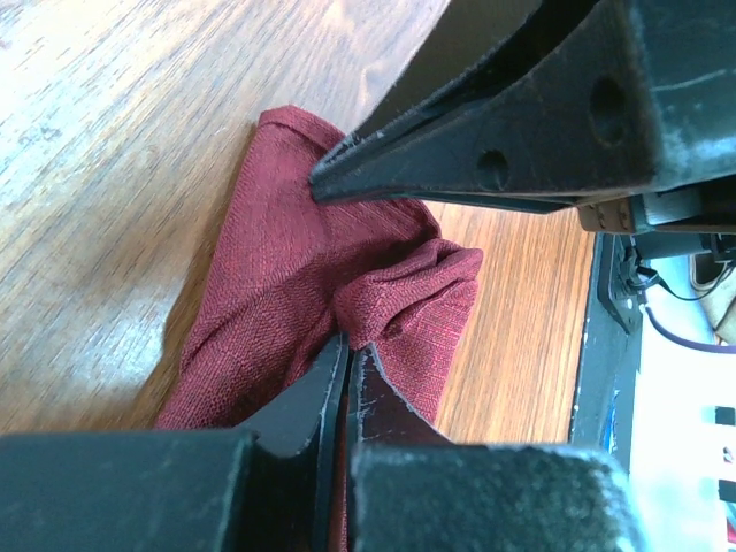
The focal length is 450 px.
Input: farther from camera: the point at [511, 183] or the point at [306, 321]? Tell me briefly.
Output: My answer is the point at [306, 321].
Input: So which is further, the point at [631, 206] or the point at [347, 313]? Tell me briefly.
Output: That would be the point at [347, 313].
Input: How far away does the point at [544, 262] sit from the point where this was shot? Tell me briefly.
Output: Close to 307 mm.
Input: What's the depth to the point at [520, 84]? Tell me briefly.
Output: Roughly 71 mm.
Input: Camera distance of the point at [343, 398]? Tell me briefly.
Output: I'd estimate 99 mm.
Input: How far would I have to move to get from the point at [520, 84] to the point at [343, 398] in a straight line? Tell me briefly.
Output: Estimated: 70 mm.
